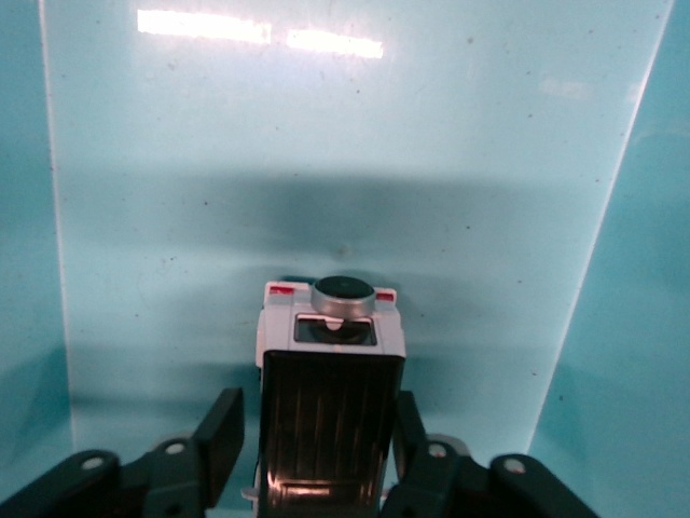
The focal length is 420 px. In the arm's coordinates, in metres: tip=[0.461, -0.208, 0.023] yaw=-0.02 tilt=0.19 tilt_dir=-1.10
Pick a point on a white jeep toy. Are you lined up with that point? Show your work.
White jeep toy: at (331, 378)
Going straight down, the gripper lands at: (320, 412)
Gap right in the picture ≈ 0.003 m
Gap up in the picture ≈ 0.034 m
Picture right, in the arm's axes = (cos(yaw), sin(yaw)) = (cos(-0.02), sin(-0.02)) = (1.000, -0.020)
Picture up, in the arm's axes = (-sin(yaw), cos(yaw)) = (0.020, 1.000)
Move = gap right · picture right + gap up · picture up = 0.003 · (1.000, -0.020) + 0.034 · (0.020, 1.000) = (0.004, 0.034) m
Goal = tip + move = (0.461, -0.208) + (0.004, 0.034) = (0.465, -0.174) m
Distance to move = √(0.004² + 0.034²) = 0.034 m
Lined up (within 0.02 m)? 0.034 ≥ 0.02, so no
